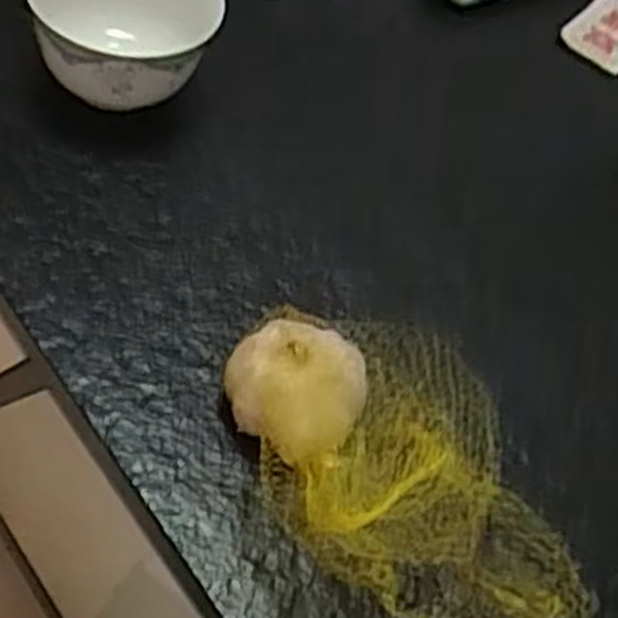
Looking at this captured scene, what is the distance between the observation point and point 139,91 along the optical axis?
1.729ft

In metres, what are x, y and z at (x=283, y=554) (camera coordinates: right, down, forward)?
(-0.011, 0.111, 0.393)

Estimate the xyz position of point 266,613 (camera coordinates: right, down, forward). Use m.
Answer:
(-0.018, 0.133, 0.375)

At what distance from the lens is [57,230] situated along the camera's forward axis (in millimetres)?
480

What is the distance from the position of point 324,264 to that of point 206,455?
0.507ft

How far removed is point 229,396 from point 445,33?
1.342 ft

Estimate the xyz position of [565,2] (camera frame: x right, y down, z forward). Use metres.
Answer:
(0.176, -0.216, 0.740)

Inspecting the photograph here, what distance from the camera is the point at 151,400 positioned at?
0.43 metres

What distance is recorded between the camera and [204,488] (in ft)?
1.34

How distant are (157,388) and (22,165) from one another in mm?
172

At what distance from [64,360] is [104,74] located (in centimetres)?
17.0

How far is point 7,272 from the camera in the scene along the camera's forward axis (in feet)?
1.48

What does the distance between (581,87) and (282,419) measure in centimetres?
42.1

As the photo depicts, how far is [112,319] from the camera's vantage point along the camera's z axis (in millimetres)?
453

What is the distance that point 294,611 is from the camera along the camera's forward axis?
37.9cm

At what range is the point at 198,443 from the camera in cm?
42.3

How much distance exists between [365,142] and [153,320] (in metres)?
0.36

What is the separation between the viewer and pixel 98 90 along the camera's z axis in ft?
1.69
